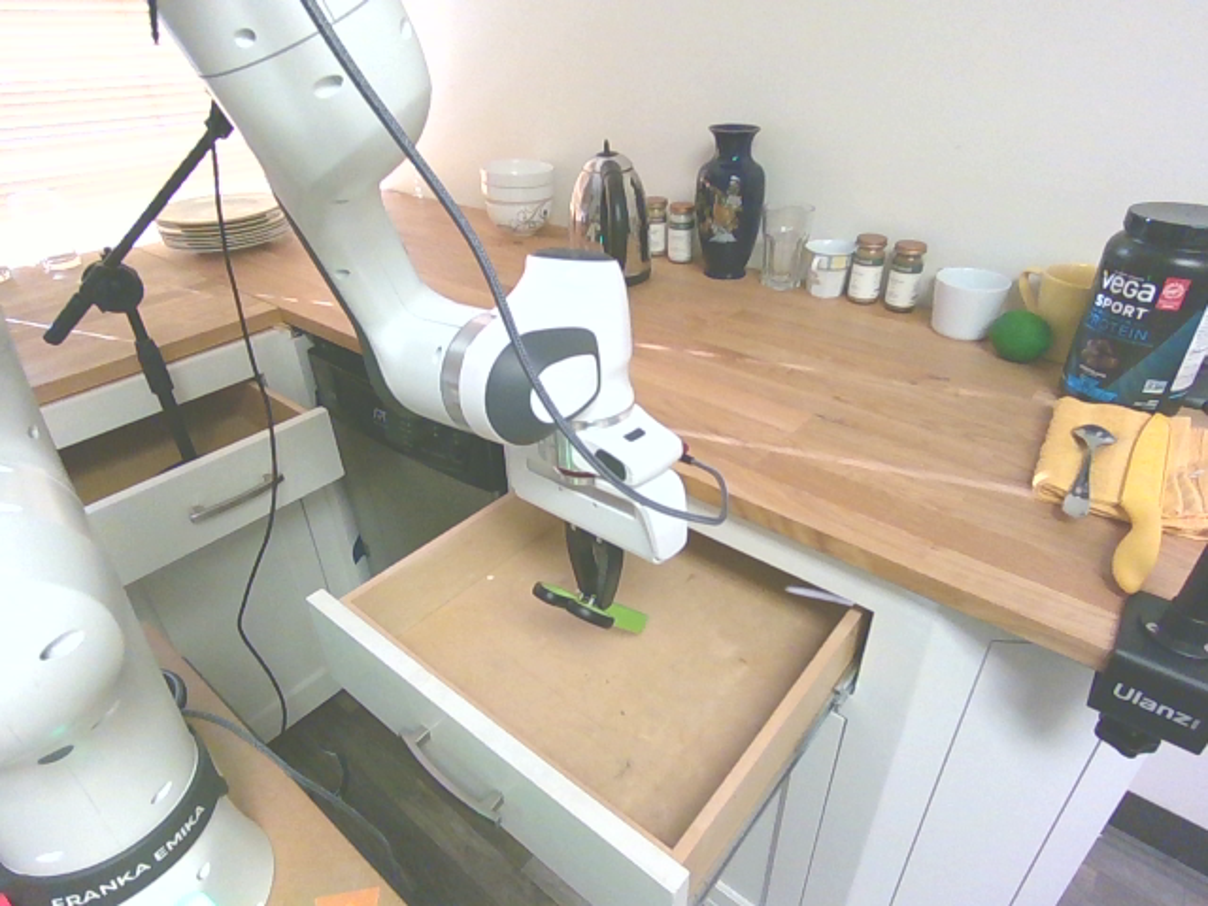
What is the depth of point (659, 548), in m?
0.62
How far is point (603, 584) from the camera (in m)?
0.71
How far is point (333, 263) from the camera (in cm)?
50.4
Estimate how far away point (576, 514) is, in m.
0.68
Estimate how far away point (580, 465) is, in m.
0.62
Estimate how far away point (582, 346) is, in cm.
53.8
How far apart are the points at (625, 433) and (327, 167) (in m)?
0.31
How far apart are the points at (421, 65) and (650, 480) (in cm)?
34.3
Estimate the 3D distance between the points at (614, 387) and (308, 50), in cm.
33.0
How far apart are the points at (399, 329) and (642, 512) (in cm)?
24.2
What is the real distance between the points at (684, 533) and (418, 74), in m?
0.40
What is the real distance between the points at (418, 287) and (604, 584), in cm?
32.5
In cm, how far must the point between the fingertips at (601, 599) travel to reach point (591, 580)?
2.6
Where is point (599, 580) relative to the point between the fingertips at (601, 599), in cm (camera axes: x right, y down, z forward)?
-0.2, -2.4, -3.0
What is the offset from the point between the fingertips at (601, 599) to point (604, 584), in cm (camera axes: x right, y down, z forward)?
0.4, -2.1, -3.3
